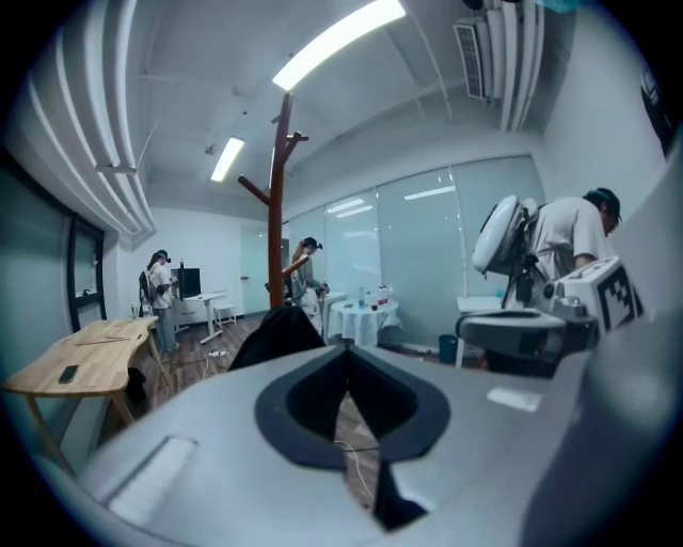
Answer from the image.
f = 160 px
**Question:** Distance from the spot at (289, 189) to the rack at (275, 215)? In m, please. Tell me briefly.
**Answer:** As the crow flies, the rack at (275, 215) to the spot at (289, 189) is 4.1 metres.

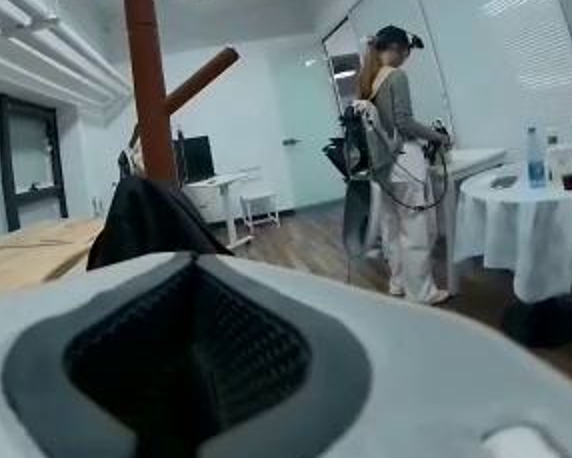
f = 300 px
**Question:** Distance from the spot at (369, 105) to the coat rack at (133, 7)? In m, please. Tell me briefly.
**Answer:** As the crow flies, the coat rack at (133, 7) to the spot at (369, 105) is 1.6 metres.

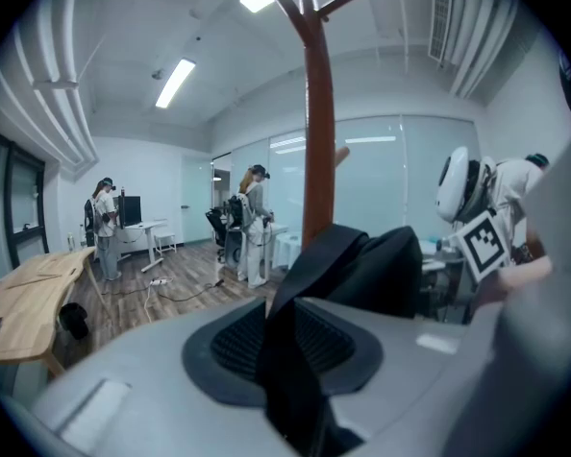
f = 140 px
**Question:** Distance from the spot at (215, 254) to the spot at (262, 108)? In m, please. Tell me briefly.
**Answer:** As the crow flies, the spot at (262, 108) to the spot at (215, 254) is 3.4 metres.

